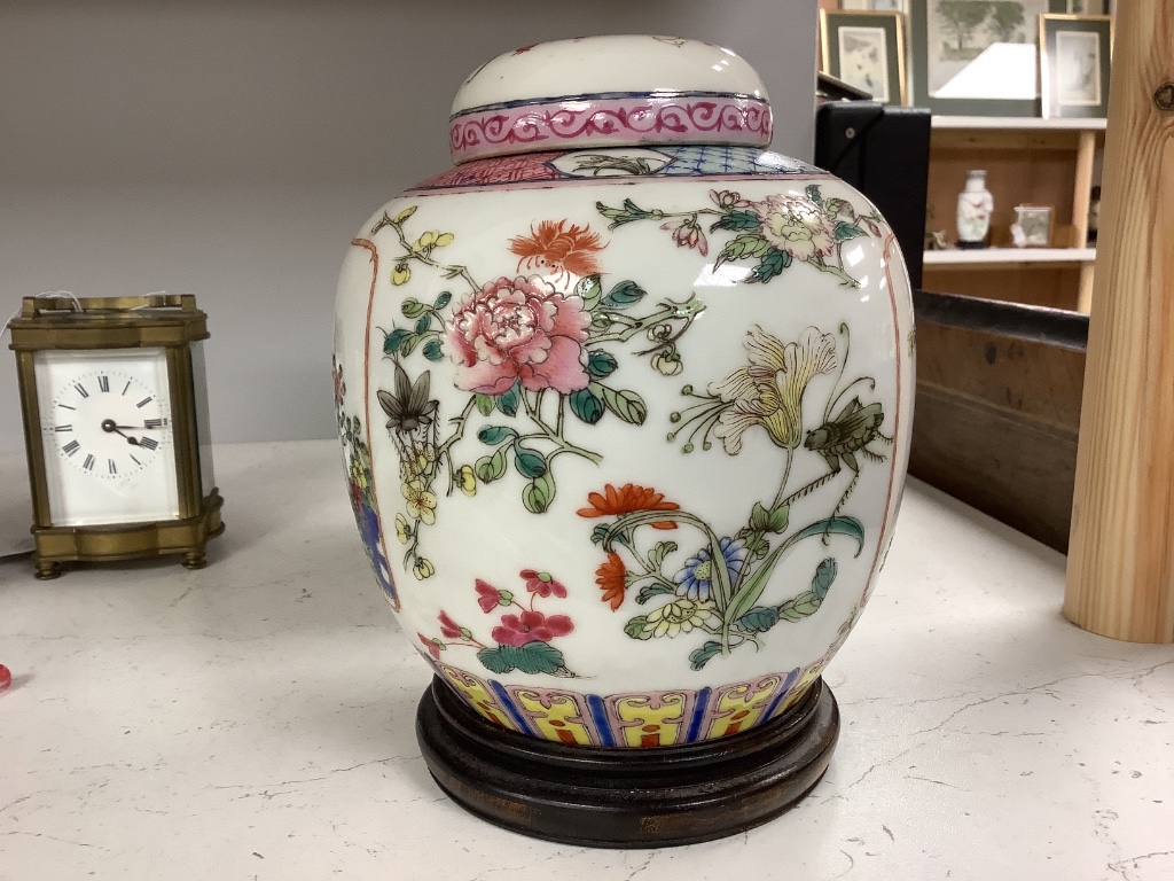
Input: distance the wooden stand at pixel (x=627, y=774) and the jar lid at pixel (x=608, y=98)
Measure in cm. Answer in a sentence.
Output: In the real scene, the wooden stand at pixel (x=627, y=774) and the jar lid at pixel (x=608, y=98) are separated by 21.5 cm, point to point.
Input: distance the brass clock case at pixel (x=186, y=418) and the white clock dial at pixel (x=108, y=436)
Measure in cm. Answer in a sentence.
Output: In the real scene, the brass clock case at pixel (x=186, y=418) and the white clock dial at pixel (x=108, y=436) are separated by 3.6 cm, point to point.
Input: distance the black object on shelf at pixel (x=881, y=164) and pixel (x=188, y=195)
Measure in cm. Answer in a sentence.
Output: In the real scene, the black object on shelf at pixel (x=881, y=164) and pixel (x=188, y=195) are separated by 43.2 cm, point to point.
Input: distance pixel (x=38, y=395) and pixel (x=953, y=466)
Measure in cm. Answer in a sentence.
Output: In the real scene, pixel (x=38, y=395) and pixel (x=953, y=466) are separated by 47.5 cm, point to point.
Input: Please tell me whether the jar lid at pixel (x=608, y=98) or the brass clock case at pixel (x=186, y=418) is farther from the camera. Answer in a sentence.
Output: When the jar lid at pixel (x=608, y=98) and the brass clock case at pixel (x=186, y=418) are compared by camera distance, the farther is the brass clock case.
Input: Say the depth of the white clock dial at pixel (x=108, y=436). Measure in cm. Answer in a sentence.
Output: The distance from the camera to the white clock dial at pixel (x=108, y=436) is 74.5 cm.
